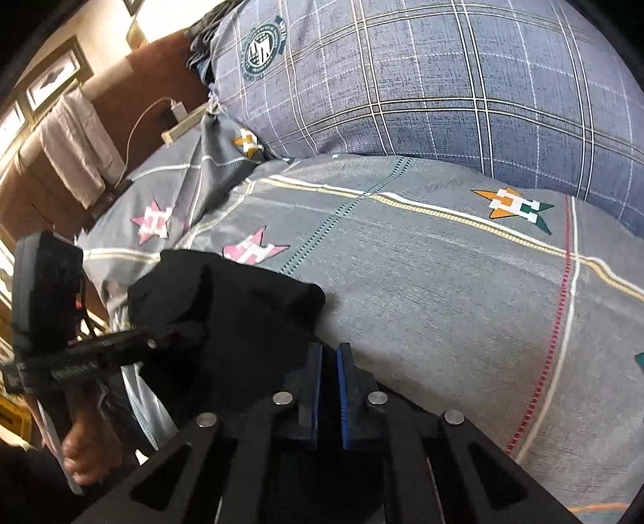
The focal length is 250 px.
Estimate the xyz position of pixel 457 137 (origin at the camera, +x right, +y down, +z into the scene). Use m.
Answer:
(0.181, -0.201, 0.261)

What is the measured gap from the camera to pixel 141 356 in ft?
0.401

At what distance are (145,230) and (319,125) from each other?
37.5 centimetres

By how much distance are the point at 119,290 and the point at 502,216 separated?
58.5cm

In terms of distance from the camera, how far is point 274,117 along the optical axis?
0.414 metres

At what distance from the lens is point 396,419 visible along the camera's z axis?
70 millimetres

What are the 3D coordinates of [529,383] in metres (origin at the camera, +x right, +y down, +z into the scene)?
(0.128, 0.062, 0.108)

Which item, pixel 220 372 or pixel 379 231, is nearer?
pixel 220 372

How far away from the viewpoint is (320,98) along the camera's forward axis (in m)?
0.337

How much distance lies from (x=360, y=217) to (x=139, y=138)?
2.175 feet

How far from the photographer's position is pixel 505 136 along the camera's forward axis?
21.2 centimetres

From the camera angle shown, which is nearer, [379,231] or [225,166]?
[379,231]

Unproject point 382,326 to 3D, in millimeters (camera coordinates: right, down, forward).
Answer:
(40, 30, 171)

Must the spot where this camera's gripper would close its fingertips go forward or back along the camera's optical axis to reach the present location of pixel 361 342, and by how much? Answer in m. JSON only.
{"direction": "forward", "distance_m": 0.040}

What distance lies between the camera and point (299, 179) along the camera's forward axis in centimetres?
36.0

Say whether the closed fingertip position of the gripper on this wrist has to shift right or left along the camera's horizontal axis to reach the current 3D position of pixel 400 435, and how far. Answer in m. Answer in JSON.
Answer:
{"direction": "right", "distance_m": 0.022}

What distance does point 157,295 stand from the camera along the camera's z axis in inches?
10.34

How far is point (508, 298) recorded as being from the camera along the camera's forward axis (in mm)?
147

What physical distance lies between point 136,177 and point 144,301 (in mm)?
372

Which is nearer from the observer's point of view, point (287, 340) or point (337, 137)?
point (287, 340)

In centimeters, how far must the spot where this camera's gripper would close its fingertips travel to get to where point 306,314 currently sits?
5.6

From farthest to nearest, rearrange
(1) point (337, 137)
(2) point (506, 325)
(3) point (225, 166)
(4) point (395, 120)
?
(3) point (225, 166)
(1) point (337, 137)
(4) point (395, 120)
(2) point (506, 325)

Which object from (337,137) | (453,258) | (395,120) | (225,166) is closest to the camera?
(453,258)

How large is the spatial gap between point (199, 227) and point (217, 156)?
17.4cm

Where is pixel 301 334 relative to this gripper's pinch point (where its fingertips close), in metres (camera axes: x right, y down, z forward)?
(-0.017, -0.004, 0.026)

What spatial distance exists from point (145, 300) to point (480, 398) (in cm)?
37.3

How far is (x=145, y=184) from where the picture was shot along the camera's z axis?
39.9cm
